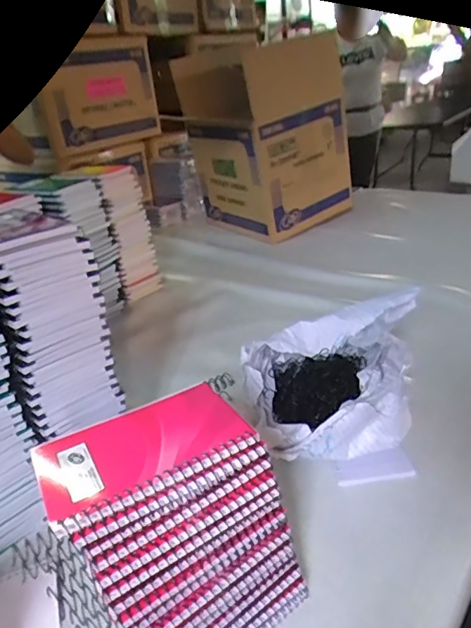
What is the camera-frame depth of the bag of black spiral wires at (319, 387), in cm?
55.5
